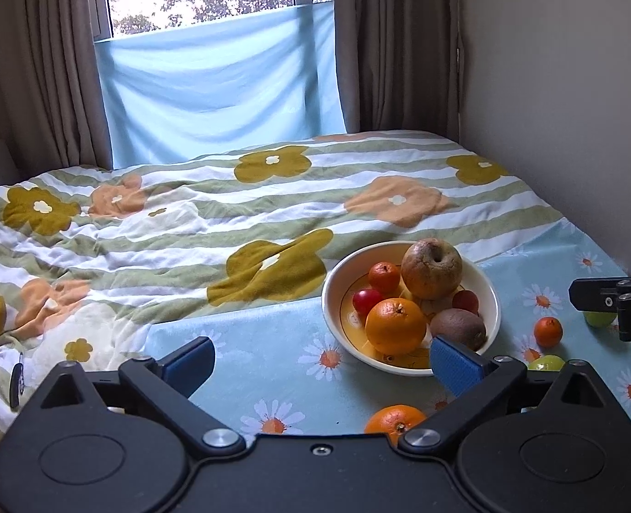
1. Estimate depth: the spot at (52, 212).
0.912 metres.
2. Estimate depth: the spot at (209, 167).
1.143 metres.
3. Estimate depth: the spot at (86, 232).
0.907 metres.
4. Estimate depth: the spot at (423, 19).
1.177 metres.
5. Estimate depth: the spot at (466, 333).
0.299 metres.
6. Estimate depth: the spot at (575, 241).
0.455 metres.
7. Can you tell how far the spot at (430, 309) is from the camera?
0.377 metres.
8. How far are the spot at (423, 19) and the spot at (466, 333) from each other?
1.450 metres.
